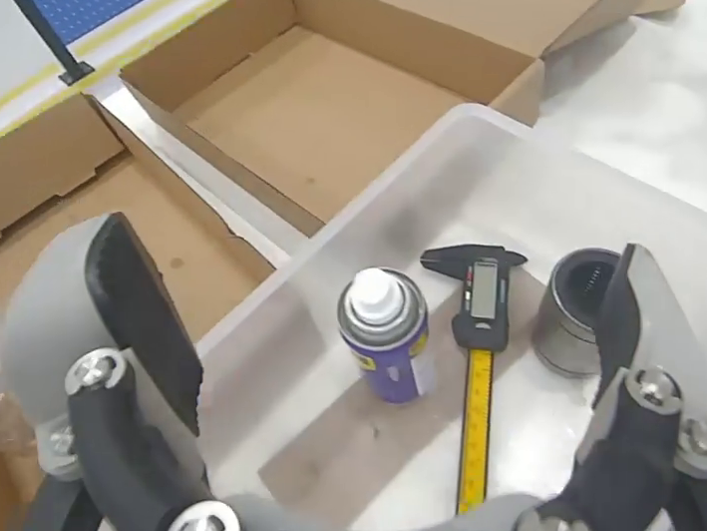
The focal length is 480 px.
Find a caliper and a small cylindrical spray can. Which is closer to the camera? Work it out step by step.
Caliper: at (475, 362), depth ≈ 29.1 cm
Small cylindrical spray can: at (385, 336), depth ≈ 21.7 cm
Comparison: 21.7 < 29.1
Closer: small cylindrical spray can
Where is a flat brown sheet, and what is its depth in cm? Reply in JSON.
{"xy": [347, 460], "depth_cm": 27.8}
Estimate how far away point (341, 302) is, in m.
0.226
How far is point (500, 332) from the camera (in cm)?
29.3
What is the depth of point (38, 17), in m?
1.952
